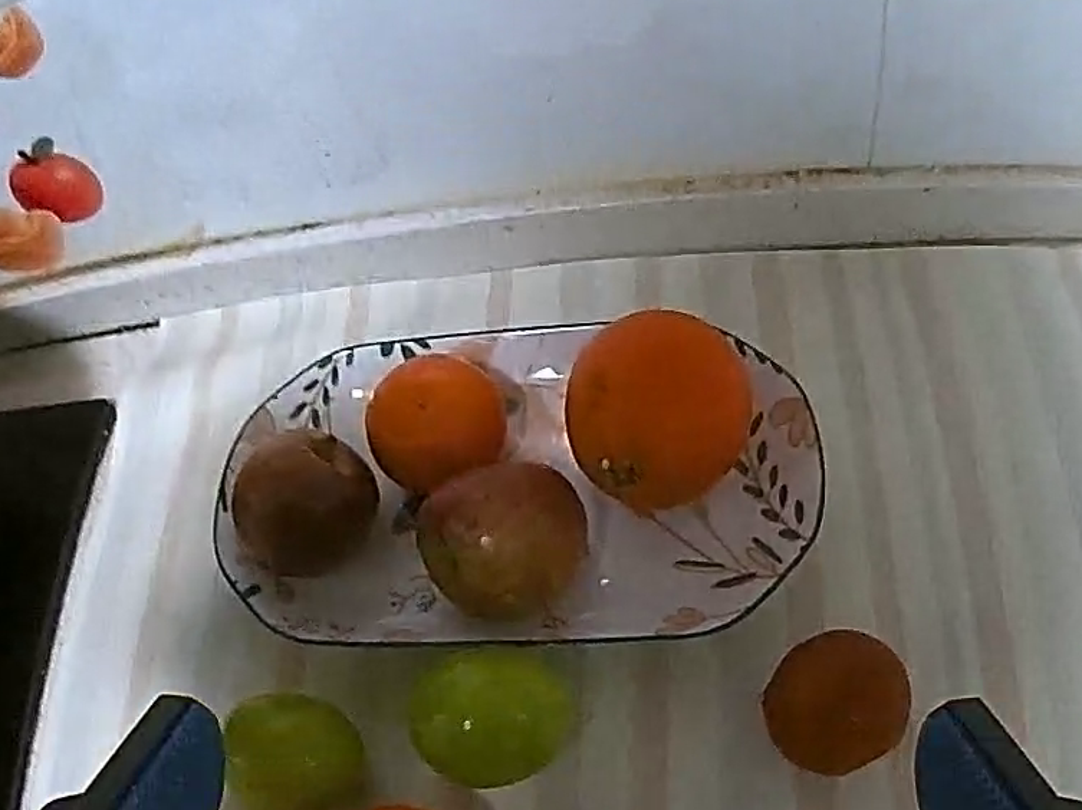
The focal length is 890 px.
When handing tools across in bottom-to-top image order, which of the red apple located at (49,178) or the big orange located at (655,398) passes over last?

the red apple

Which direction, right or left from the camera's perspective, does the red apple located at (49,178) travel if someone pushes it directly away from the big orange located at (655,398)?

left

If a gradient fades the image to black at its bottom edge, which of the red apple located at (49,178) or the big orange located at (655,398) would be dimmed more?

the big orange

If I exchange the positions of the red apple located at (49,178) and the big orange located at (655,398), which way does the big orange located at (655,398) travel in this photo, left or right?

left

